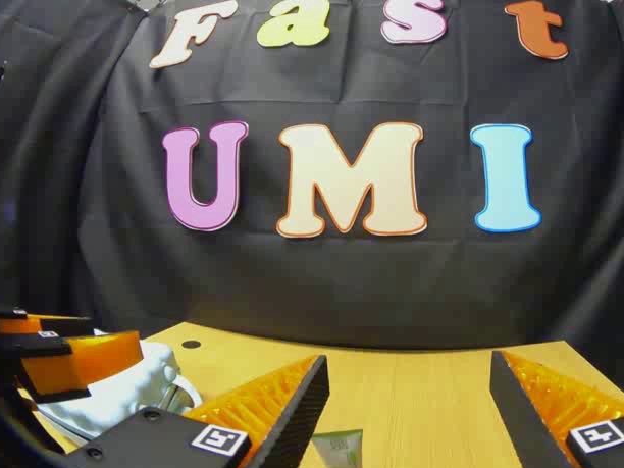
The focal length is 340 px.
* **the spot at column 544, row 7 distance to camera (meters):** 0.647
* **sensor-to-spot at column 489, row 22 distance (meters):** 0.708
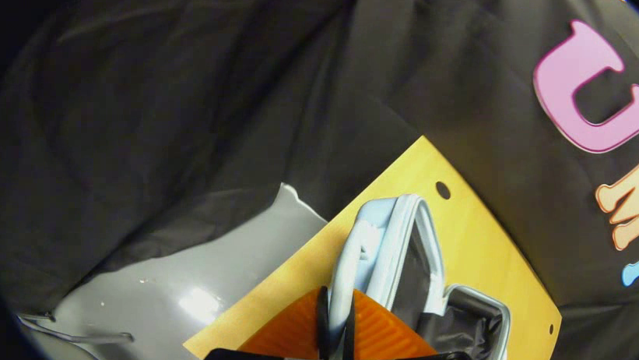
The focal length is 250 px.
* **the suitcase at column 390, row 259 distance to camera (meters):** 0.171
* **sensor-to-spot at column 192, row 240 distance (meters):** 0.906
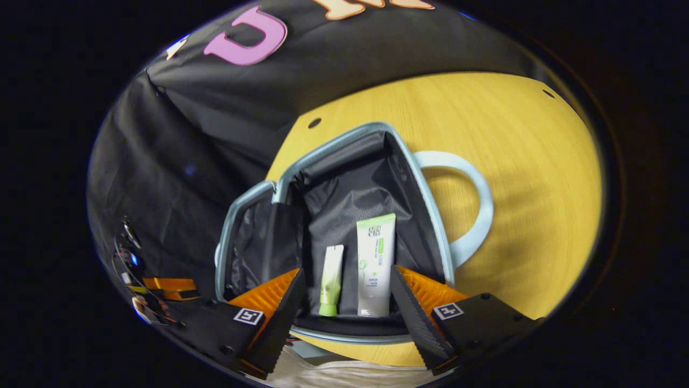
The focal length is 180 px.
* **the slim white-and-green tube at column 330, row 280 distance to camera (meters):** 0.222
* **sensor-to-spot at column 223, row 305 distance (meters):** 0.061
